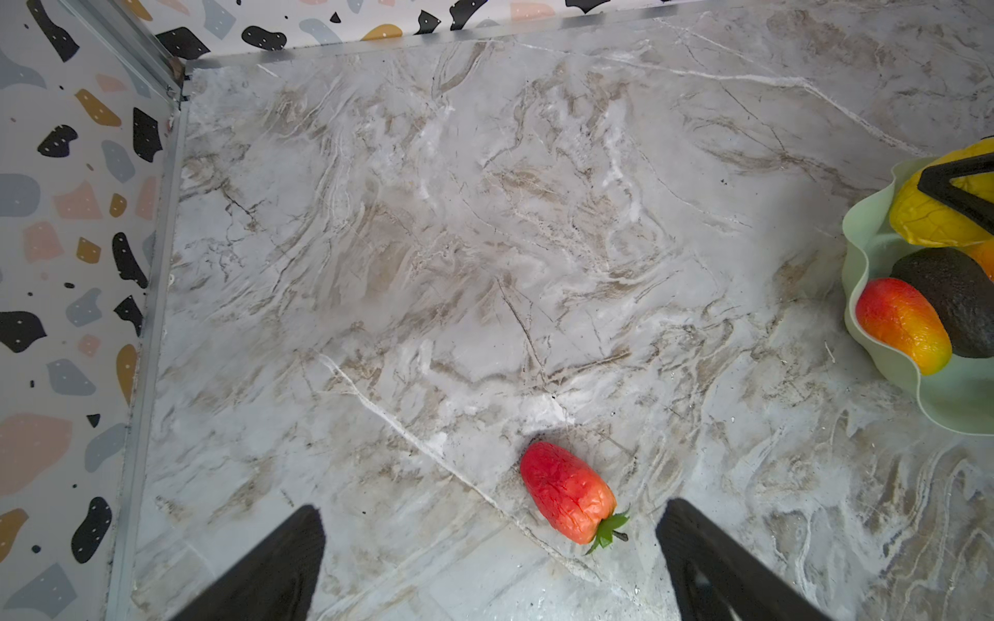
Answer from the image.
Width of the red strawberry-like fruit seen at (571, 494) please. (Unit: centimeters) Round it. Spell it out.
Five centimetres
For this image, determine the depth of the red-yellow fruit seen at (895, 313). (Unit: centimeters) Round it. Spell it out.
Twenty-eight centimetres
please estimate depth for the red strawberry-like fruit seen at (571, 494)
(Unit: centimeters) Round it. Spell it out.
Twenty-five centimetres
